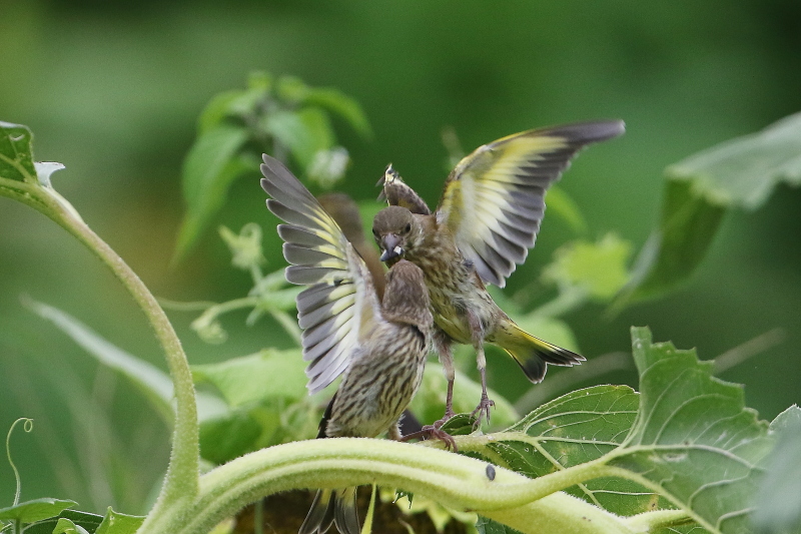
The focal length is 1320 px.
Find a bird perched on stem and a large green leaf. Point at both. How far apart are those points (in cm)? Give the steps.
Bird perched on stem: at (348, 333), depth ≈ 53.1 cm
Large green leaf: at (645, 443), depth ≈ 43.7 cm
Difference in the image plane ≈ 10.7 cm
Depth difference = 53.1 - 43.7 = 9.4 cm
Distance = √(difference in the image plane² + depth difference²) = √(10.7² + 9.4²) = 14.2 cm
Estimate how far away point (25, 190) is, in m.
0.468
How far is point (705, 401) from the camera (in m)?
0.430
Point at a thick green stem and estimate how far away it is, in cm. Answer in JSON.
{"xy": [159, 323], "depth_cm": 45.8}
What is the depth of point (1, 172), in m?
0.466
